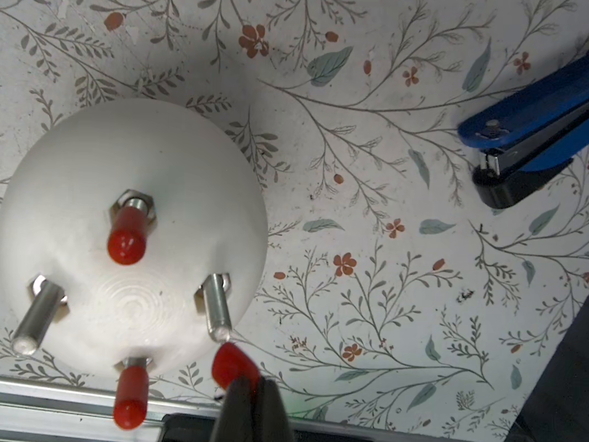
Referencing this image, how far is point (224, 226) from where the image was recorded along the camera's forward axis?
5.44 inches

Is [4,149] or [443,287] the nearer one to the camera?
[4,149]

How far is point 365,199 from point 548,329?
0.784 feet

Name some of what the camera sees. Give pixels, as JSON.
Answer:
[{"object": "bare steel screw", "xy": [218, 305]}]

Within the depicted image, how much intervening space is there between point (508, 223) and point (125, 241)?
313 mm

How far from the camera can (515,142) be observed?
10.53 inches

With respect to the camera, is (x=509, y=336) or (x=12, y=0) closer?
(x=12, y=0)

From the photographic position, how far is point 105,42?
0.190 metres

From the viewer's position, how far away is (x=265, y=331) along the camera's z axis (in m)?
0.289

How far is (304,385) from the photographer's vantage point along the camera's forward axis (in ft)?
1.045

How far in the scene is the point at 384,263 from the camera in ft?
0.985

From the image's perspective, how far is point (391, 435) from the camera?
371 millimetres

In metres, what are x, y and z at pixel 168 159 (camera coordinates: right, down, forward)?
(-0.046, -0.021, 0.129)

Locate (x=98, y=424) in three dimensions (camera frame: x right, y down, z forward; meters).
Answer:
(-0.147, 0.140, 0.273)

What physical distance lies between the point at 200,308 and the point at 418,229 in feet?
0.685

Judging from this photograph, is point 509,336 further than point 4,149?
Yes

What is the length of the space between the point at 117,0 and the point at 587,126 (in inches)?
12.50

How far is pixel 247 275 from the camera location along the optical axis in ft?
0.497
